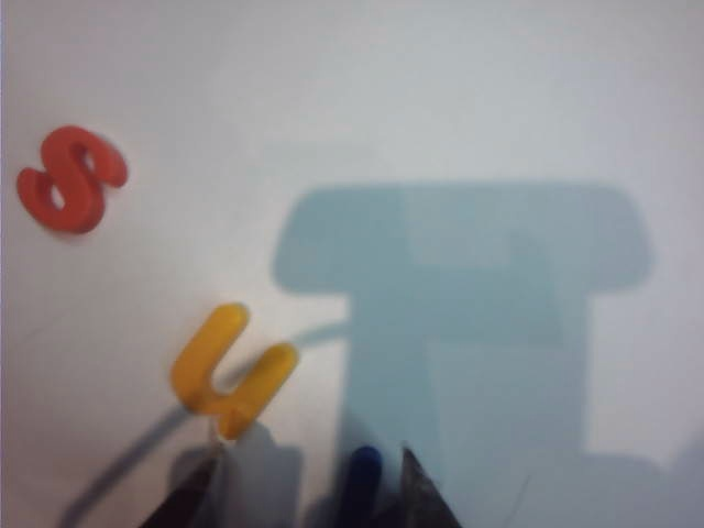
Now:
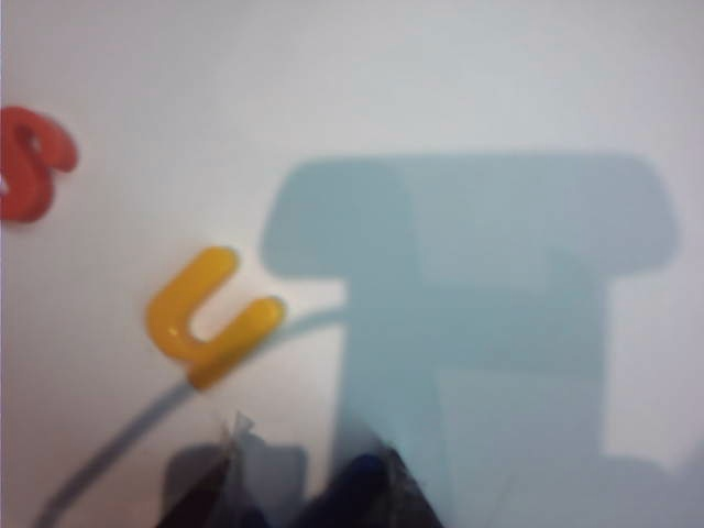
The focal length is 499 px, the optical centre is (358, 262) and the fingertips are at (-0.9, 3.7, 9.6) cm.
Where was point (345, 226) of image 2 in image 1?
[352, 246]
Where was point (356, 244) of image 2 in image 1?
[361, 263]
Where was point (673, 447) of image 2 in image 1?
[667, 447]
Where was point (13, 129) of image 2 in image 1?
[68, 147]
